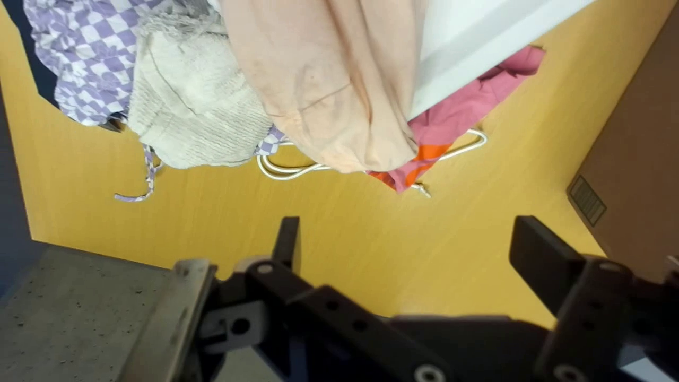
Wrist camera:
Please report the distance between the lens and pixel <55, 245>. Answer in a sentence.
It's roughly 72.7 cm from the lens.
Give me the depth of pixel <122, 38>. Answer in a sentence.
It's roughly 38.0 cm from the lens.
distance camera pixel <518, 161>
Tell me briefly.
About 58.9 cm.
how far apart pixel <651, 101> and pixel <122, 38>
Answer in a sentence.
It's about 59.6 cm.
